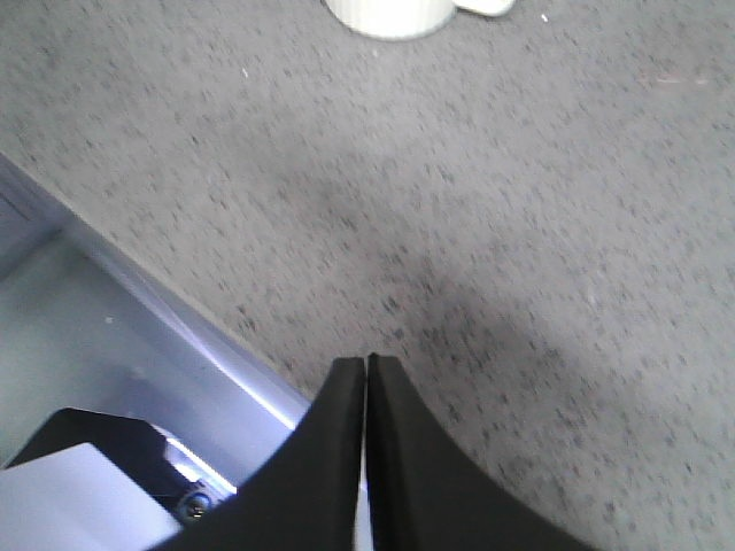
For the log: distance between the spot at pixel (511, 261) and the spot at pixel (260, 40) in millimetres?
171
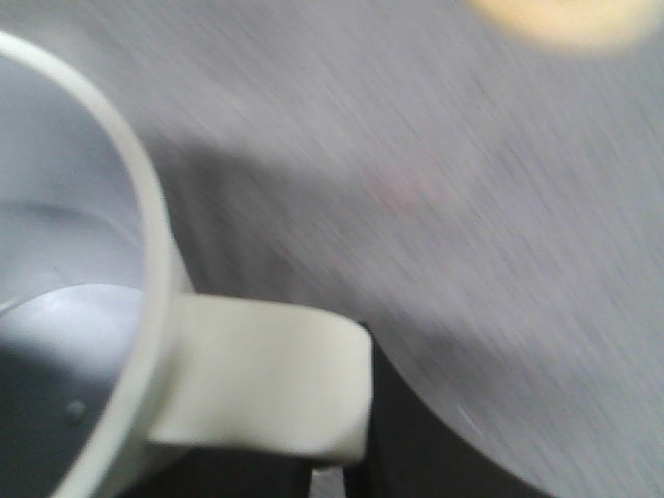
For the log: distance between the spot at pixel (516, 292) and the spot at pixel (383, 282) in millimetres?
57
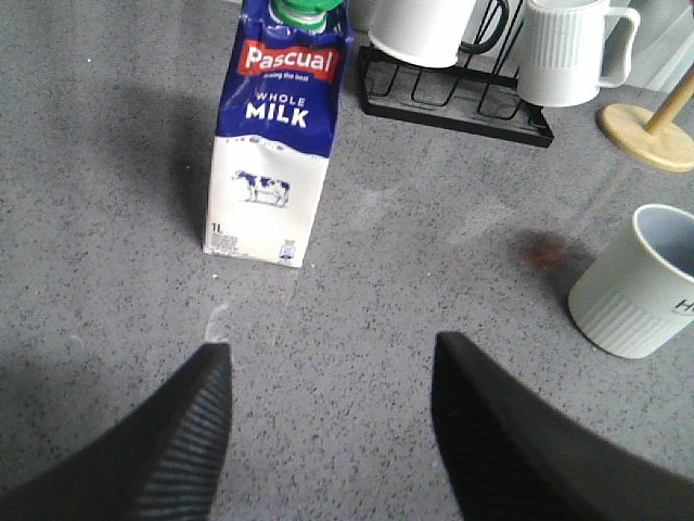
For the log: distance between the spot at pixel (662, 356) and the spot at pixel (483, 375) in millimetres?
409
